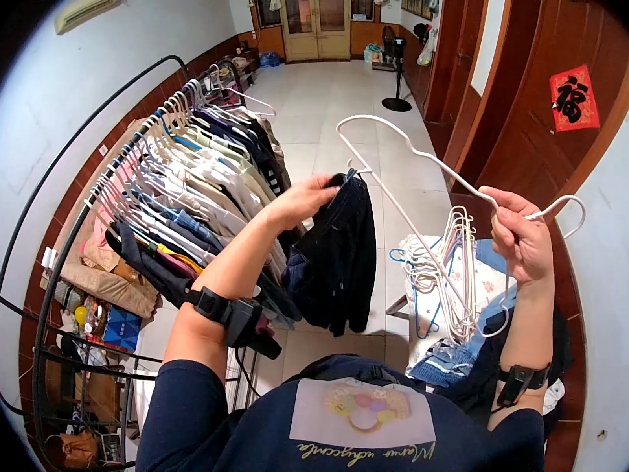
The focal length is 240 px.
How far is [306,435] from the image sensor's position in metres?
0.166

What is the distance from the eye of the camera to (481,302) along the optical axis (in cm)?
66.1

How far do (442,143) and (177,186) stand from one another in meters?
2.255

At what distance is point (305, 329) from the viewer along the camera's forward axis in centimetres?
141.3

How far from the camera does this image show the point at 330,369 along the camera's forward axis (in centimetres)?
37.9

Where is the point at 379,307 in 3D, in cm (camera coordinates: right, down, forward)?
(40.4, 44.5, 143.3)

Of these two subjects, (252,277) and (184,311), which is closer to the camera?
(184,311)

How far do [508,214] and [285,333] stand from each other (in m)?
1.472

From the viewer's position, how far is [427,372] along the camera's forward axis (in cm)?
51.9

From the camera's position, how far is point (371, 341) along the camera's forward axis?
134.1 cm

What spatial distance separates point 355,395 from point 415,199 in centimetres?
195.3

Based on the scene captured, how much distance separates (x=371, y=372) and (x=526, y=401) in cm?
26.7

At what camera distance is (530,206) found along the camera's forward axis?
0.198 m

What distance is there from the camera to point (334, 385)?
0.248 m

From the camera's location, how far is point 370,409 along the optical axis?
206 mm

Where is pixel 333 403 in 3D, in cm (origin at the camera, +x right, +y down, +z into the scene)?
(1.7, 17.6, 21.0)

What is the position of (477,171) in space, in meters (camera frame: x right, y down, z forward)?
(1.389, -0.586, 1.687)

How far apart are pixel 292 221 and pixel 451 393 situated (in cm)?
59.9

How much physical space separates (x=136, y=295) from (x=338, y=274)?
1.838 metres
